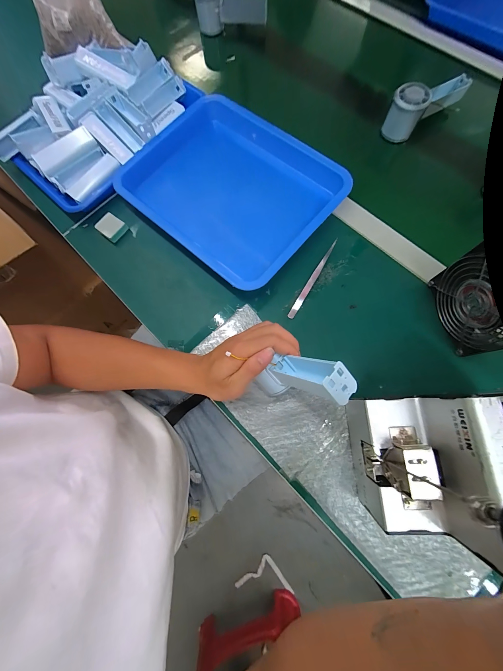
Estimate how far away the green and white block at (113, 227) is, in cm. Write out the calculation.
Opposite edges: (100, 218), (122, 236)
Physical size ≈ 4.9 cm
Apparent size = √((122 − 100)² + (236 − 218)²) = 28 px
Focal length ≈ 240 px
Depth = focal length × physical size ÷ apparent size = 240 × 4.9 ÷ 28 = 42.0 cm
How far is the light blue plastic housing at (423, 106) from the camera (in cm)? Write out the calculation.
Opposite edges: (382, 137), (465, 74)
Physical size ≈ 18.3 cm
Apparent size = √((465 − 382)² + (137 − 74)²) = 104 px
Depth = focal length × physical size ÷ apparent size = 240 × 18.3 ÷ 104 = 42.2 cm
